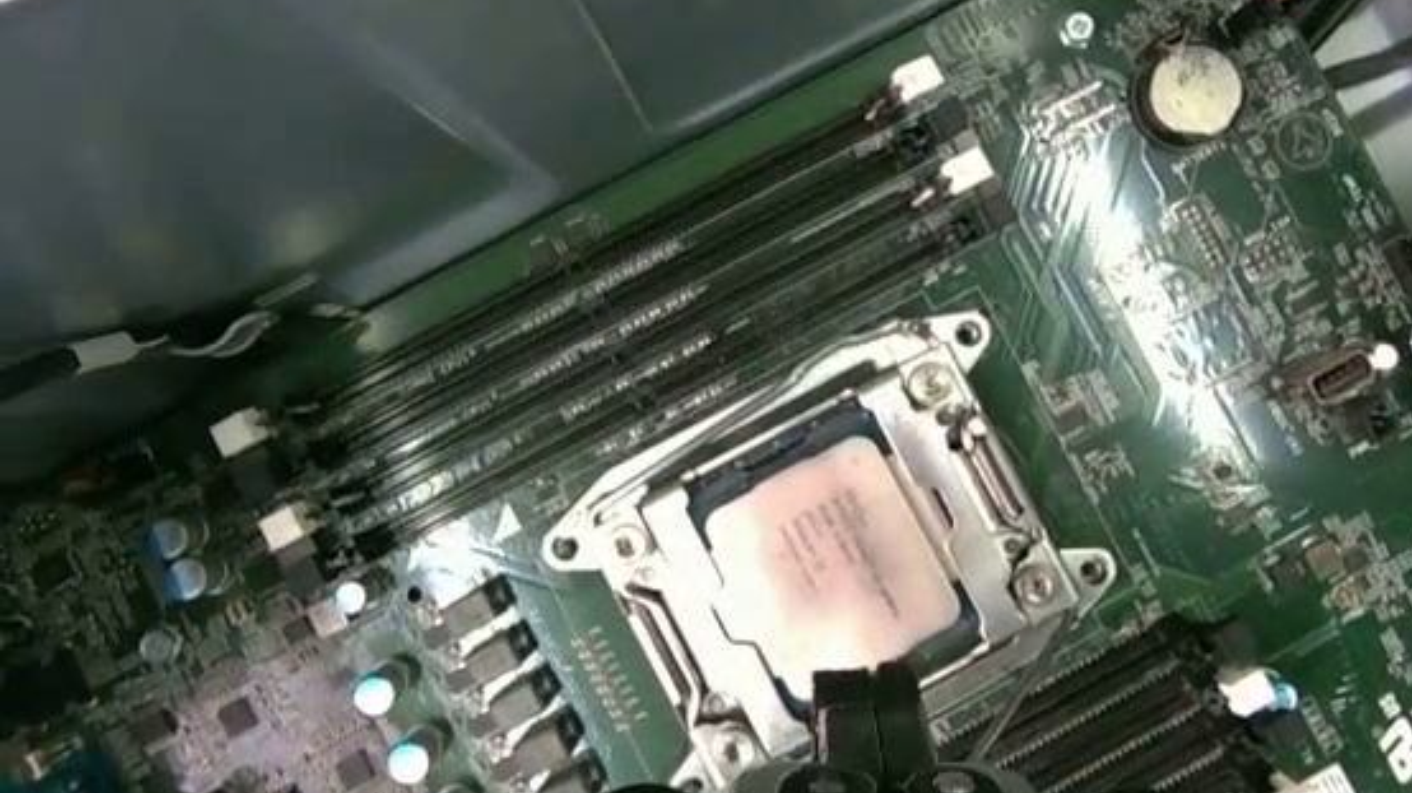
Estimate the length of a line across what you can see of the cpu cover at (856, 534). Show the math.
Actual span ≈ 8.3 cm
Opposite edges: (645, 647), (1008, 454)
Span in pixels = √((1008 - 645)² + (647 - 454)²) = 411 px
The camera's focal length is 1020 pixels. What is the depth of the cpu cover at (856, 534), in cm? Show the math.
Distance from the camera = focal length · actual span / span in pixels = 1020 · 8.3 / 411 = 20.6 cm
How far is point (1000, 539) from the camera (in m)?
0.207
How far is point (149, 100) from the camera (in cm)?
10.4
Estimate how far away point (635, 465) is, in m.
0.208
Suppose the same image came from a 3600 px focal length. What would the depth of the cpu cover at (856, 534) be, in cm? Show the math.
Distance from the camera = focal length · actual span / span in pixels = 3600 · 8.3 / 411 = 72.7 cm
